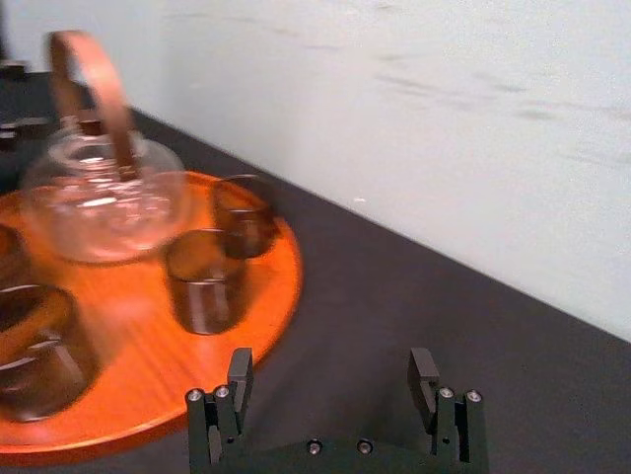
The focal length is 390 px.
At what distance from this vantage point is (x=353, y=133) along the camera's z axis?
0.456 meters

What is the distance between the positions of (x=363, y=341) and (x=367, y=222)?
0.594 feet

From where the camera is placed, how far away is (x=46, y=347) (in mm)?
225

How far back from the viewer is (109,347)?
29.5cm

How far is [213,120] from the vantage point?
1.912 ft

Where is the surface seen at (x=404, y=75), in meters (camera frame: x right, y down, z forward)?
(0.088, -0.170, 0.392)

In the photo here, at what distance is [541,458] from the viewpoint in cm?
27.1

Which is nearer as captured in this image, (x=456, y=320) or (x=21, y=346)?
(x=21, y=346)

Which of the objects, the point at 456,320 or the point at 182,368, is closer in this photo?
the point at 182,368

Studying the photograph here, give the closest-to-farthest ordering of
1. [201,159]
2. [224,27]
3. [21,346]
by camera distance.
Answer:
[21,346] < [224,27] < [201,159]

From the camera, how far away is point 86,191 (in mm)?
323

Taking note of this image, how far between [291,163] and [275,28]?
16.4 cm

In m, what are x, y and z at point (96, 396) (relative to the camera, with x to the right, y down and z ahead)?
(-0.152, 0.105, 0.264)

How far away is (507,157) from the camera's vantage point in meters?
0.372

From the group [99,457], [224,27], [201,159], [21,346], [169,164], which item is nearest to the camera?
[99,457]

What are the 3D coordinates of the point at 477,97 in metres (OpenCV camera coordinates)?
(0.150, -0.137, 0.362)

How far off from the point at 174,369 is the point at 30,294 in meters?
0.110

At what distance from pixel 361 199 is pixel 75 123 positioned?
314mm

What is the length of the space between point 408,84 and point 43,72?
29.35 inches

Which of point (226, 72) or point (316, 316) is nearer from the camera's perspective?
point (316, 316)

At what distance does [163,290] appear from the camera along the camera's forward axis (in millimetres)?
347

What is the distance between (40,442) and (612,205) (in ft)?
1.536

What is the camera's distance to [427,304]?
378mm
